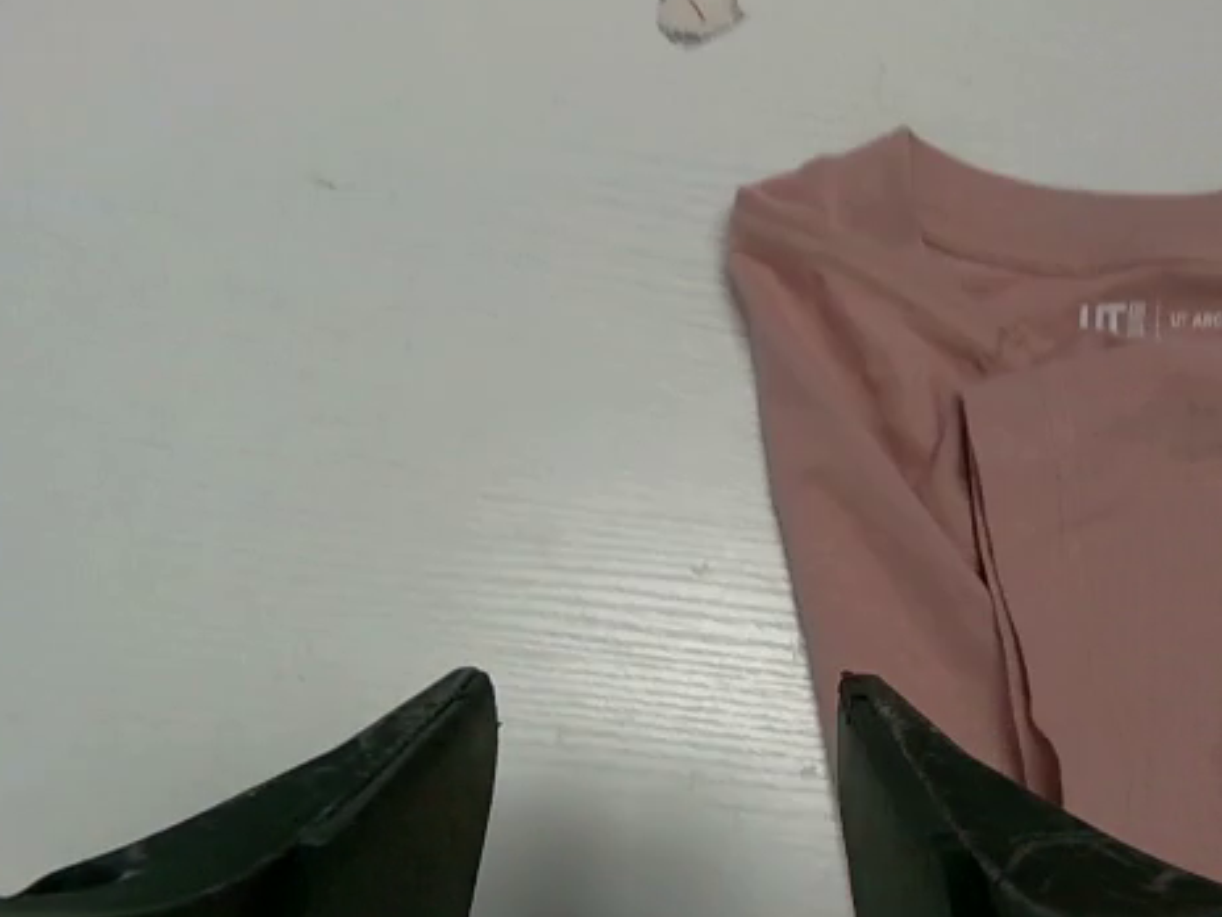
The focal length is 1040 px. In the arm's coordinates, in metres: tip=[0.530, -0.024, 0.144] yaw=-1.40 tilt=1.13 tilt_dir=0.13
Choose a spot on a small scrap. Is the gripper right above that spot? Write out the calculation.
Small scrap: pixel (699, 1)
Where the gripper would land: (638, 758)
Gap right in the image ~ 0.013 m
Gap up in the image ~ 0.225 m
Image right, in the arm's axes = (cos(yaw), sin(yaw)) = (cos(-1.40), sin(-1.40)) = (0.170, -0.985)
Image up, in the arm's axes = (-sin(yaw), cos(yaw)) = (0.985, 0.170)
Move = gap right * image right + gap up * image up = 0.013 * (0.170, -0.985) + 0.225 * (0.985, 0.170) = (0.224, 0.025) m
New position = tip + move = (0.530, -0.024) + (0.224, 0.025) = (0.754, 0.001) m
Length of the move = sqrt(0.224**2 + 0.025**2) = 0.225 m
Lined up (within 0.02 m)? 0.225 >= 0.02, so no
